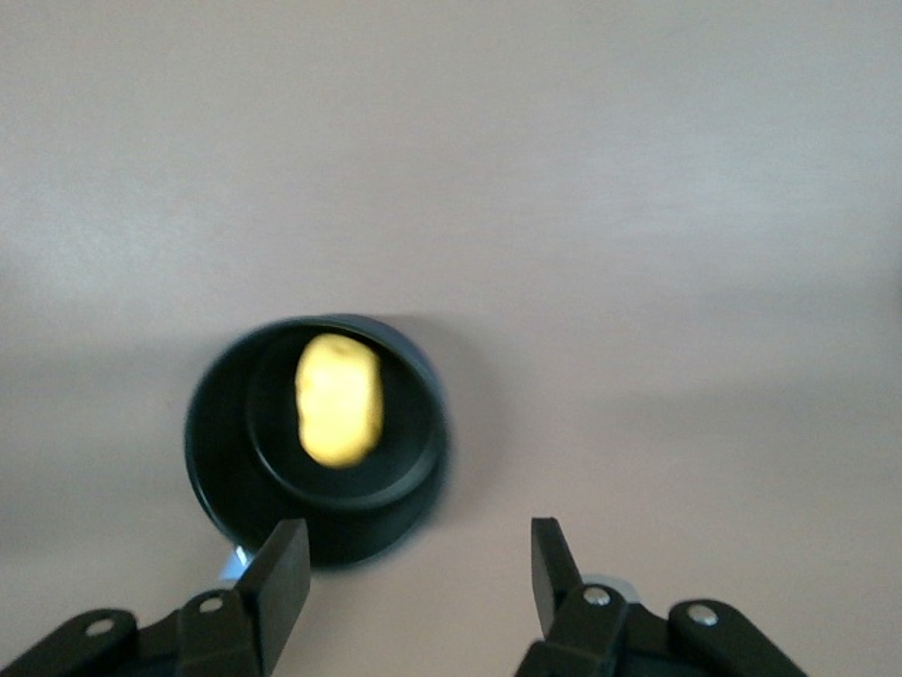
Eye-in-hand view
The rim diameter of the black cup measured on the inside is 16.1 cm.
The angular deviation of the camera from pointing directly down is 8 deg.
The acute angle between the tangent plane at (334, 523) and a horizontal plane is 77 deg.
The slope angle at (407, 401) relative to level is 5 deg.
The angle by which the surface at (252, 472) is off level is 82 deg.
